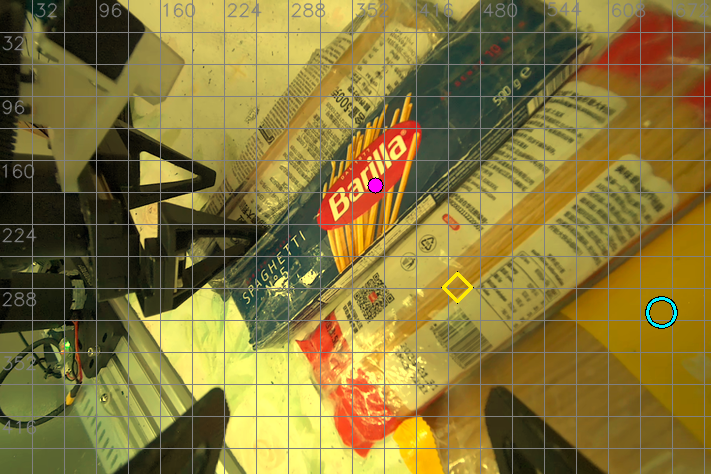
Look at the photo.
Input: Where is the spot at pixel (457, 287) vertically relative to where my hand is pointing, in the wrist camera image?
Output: up by 0.4 centimeters
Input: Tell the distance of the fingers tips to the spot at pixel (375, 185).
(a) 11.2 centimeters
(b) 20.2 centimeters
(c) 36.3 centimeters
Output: a
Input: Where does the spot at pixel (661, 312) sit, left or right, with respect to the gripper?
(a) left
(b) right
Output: b
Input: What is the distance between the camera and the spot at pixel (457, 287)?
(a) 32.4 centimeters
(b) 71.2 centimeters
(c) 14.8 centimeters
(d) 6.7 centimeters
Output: c
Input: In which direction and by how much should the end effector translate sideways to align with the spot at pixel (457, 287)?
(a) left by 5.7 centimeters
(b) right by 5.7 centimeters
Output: b
